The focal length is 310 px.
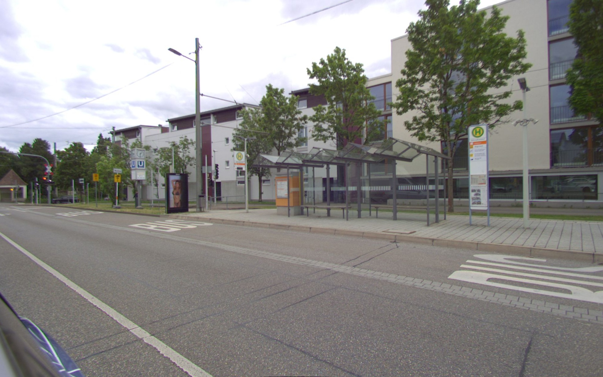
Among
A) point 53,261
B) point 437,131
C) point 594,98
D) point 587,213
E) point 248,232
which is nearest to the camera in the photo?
point 53,261

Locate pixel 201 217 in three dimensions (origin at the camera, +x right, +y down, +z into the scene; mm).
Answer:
(-4730, 1435, 15472)

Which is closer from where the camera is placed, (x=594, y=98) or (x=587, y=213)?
(x=594, y=98)

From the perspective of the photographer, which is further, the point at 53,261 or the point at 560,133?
the point at 560,133

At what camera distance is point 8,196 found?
61573mm

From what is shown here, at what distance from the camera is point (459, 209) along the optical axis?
19.5 meters

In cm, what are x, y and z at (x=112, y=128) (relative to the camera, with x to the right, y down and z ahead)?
(-2656, -826, 4526)

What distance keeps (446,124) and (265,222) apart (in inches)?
544

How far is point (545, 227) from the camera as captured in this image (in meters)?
9.17

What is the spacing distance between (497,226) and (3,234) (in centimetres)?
1748

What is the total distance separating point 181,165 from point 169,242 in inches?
1360

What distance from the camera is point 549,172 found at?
1875cm

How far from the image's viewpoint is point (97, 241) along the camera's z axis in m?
9.92

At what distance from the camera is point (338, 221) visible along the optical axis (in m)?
11.9

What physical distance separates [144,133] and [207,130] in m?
14.0

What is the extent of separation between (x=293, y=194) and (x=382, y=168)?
18.0 m

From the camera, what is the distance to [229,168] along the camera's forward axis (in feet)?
122

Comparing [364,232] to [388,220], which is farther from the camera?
[388,220]

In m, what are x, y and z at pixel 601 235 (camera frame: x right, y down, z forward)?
(7.35, 1.13, 7.56)

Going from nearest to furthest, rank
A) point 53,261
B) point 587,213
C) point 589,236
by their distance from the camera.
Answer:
point 53,261
point 589,236
point 587,213

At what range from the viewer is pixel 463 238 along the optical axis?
7.79 metres

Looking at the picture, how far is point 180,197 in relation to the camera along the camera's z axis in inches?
755

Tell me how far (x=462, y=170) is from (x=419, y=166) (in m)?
3.69
